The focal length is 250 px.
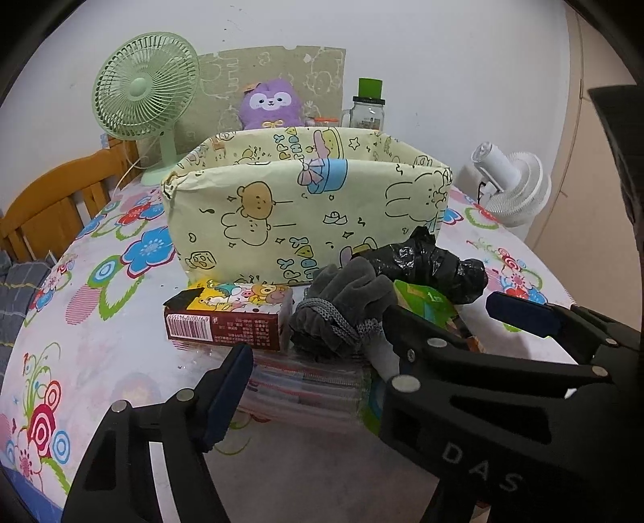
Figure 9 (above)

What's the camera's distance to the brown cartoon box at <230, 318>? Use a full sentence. The brown cartoon box at <230, 318> is at a depth of 122 mm.
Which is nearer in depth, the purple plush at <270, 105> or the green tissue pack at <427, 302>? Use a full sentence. Of the purple plush at <270, 105> and the green tissue pack at <427, 302>, the one in front from the camera's view is the green tissue pack.
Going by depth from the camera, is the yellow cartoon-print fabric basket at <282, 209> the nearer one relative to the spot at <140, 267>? yes
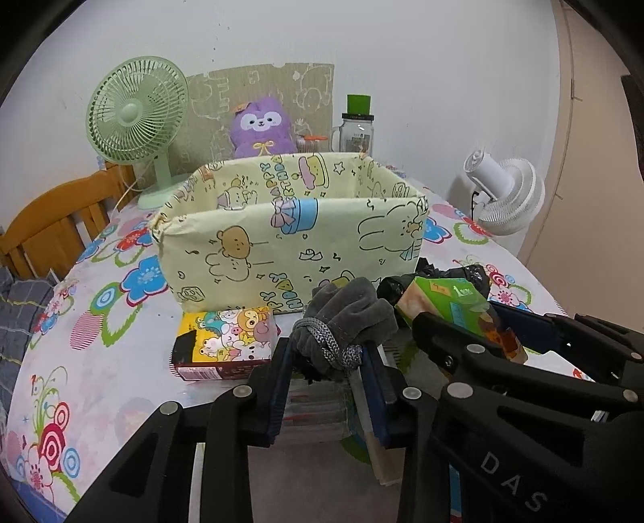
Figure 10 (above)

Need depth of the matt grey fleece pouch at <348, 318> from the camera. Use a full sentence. The estimated depth of the matt grey fleece pouch at <348, 318> from the camera is 120 mm.
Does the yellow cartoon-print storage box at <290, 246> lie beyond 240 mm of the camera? no
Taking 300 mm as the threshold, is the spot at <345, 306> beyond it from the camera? no
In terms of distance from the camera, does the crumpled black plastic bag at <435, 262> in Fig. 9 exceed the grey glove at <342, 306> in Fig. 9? yes
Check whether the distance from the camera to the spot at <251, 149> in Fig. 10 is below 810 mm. yes
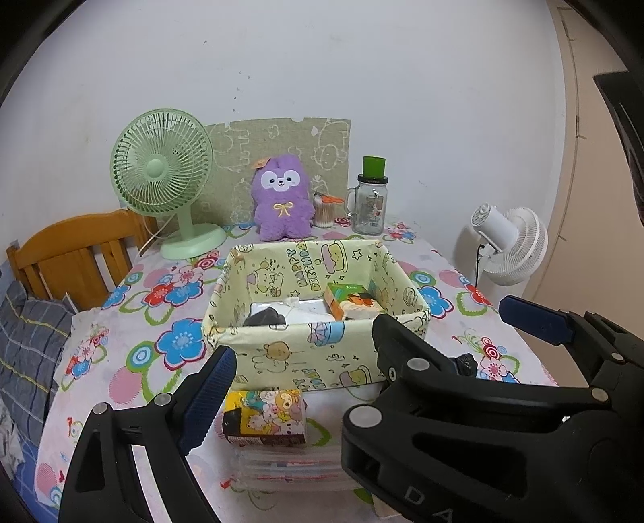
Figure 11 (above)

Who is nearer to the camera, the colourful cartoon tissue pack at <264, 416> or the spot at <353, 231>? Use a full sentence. The colourful cartoon tissue pack at <264, 416> and the spot at <353, 231> differ in depth, and the closer of them is the colourful cartoon tissue pack at <264, 416>.
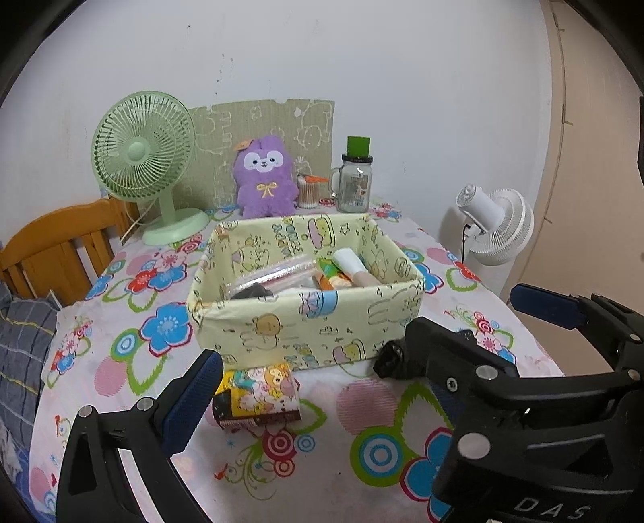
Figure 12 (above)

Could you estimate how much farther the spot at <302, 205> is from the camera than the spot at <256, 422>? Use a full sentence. From the viewpoint, the spot at <302, 205> is farther than the spot at <256, 422> by approximately 431 mm.
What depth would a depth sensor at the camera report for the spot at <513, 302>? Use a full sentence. As far as I can tell, the spot at <513, 302> is 132 mm from the camera.
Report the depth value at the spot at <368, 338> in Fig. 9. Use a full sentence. From where the picture was taken, the spot at <368, 338> in Fig. 9 is about 125 mm away.
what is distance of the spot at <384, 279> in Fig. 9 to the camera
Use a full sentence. The camera depth at the spot at <384, 279> in Fig. 9 is 133 mm.
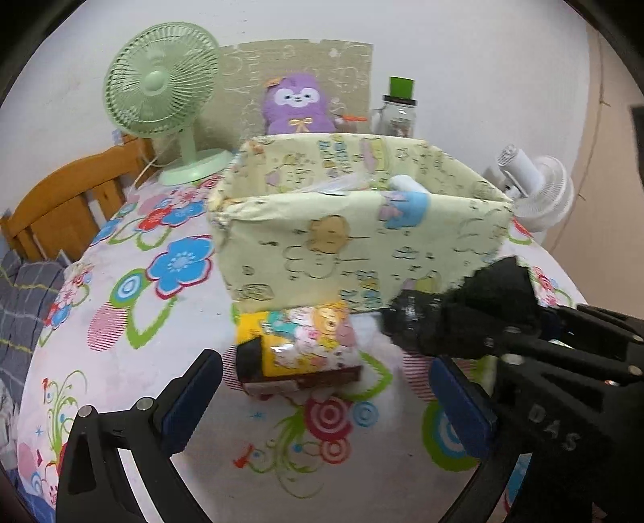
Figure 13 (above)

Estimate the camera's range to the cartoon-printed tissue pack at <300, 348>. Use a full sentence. From the viewpoint of this photo, the cartoon-printed tissue pack at <300, 348> is 139 mm away.
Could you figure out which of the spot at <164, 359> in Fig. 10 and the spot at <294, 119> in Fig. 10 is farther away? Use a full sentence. Of the spot at <164, 359> in Fig. 10 and the spot at <294, 119> in Fig. 10, the more distant from the viewpoint is the spot at <294, 119> in Fig. 10.
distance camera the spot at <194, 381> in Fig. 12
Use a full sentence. From the lens, the spot at <194, 381> in Fig. 12 is about 81 mm away.
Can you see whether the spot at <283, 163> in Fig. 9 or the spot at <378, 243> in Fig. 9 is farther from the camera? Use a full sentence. Of the pair the spot at <283, 163> in Fig. 9 and the spot at <378, 243> in Fig. 9, the one farther out is the spot at <378, 243> in Fig. 9.
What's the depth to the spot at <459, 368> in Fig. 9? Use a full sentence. The distance between the lens and the spot at <459, 368> in Fig. 9 is 61 mm.
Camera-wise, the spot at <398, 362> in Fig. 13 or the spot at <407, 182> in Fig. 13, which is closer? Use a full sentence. From the camera's viewpoint, the closer of the spot at <398, 362> in Fig. 13 and the spot at <407, 182> in Fig. 13 is the spot at <398, 362> in Fig. 13.
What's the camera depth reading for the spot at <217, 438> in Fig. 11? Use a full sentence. From the lens, the spot at <217, 438> in Fig. 11 is about 186 mm away.
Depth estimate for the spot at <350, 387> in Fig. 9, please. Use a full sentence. The camera's distance to the spot at <350, 387> in Fig. 9 comes out to 120 mm.
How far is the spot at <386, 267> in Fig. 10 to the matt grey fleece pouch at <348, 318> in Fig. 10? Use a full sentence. The 3D distance between the spot at <386, 267> in Fig. 10 and the matt grey fleece pouch at <348, 318> in Fig. 10 comes to 83 mm.
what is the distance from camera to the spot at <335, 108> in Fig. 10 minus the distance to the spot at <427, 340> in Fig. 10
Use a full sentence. Relative to the spot at <427, 340> in Fig. 10, the spot at <335, 108> in Fig. 10 is further back by 430 mm.
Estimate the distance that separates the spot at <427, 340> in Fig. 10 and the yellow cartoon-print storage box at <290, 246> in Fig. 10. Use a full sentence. The distance separating the spot at <427, 340> in Fig. 10 and the yellow cartoon-print storage box at <290, 246> in Fig. 10 is roughly 100 mm.
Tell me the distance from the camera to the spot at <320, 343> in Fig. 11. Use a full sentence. The camera's distance to the spot at <320, 343> in Fig. 11 comes out to 192 mm.
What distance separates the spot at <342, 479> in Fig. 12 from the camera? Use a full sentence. The camera's distance to the spot at <342, 479> in Fig. 12 comes out to 149 mm.
